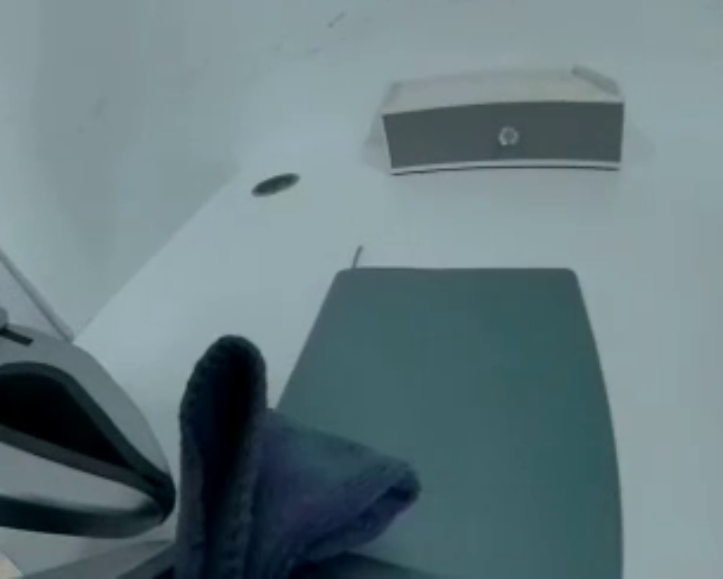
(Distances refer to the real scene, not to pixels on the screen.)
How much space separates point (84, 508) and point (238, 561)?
7.0 centimetres

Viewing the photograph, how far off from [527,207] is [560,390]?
0.197m

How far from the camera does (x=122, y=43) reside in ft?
1.478

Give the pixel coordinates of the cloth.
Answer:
(285, 478)

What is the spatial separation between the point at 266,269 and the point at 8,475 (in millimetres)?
250

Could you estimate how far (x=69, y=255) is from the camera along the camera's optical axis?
0.782 m

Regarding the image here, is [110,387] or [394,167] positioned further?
[394,167]

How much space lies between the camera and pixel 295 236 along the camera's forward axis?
1.119 feet

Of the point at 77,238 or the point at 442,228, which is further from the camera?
the point at 77,238

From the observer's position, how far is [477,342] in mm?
184

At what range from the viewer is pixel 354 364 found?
0.183 m

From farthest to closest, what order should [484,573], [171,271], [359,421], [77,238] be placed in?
1. [77,238]
2. [171,271]
3. [359,421]
4. [484,573]

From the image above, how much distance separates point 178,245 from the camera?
388 millimetres

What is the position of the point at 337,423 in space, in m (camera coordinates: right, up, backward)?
(-0.008, -0.058, -0.153)

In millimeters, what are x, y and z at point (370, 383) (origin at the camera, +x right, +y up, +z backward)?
(6, -44, -171)

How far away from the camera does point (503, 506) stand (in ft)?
0.380

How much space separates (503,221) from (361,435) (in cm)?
22.0

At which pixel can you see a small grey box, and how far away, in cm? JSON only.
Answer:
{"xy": [503, 131], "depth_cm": 35.8}

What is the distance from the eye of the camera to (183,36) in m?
0.446
